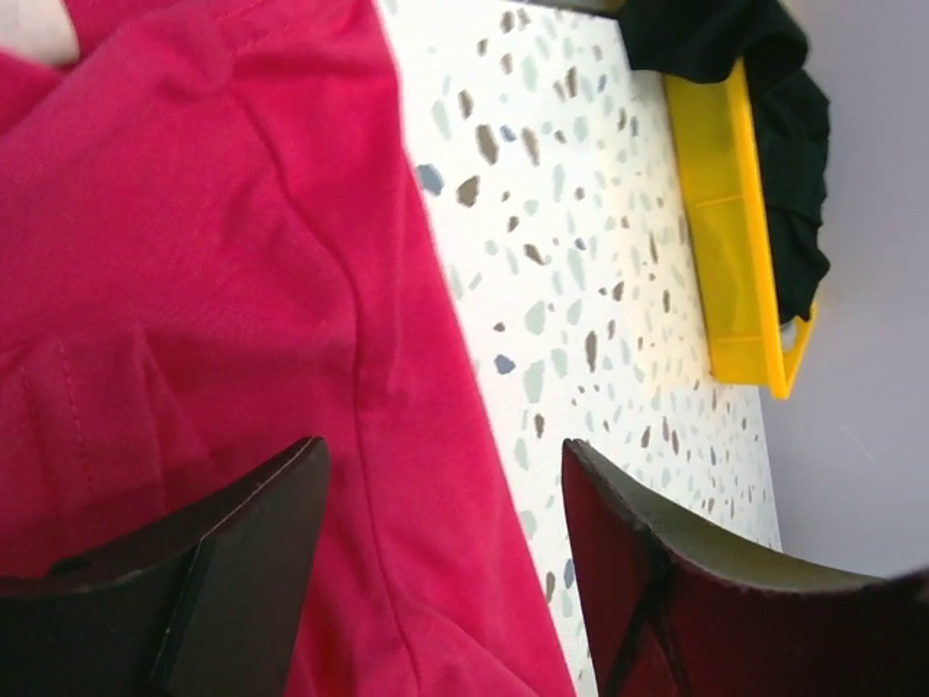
Work out how far left or right the pink cloth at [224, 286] is from the claw.
(A) 0.056 metres to the right (B) 0.056 metres to the left
B
How far away does the pink cloth sit from the point where this was shot?
(A) 0.253 metres (B) 0.756 metres (C) 0.437 metres (D) 0.146 metres
D
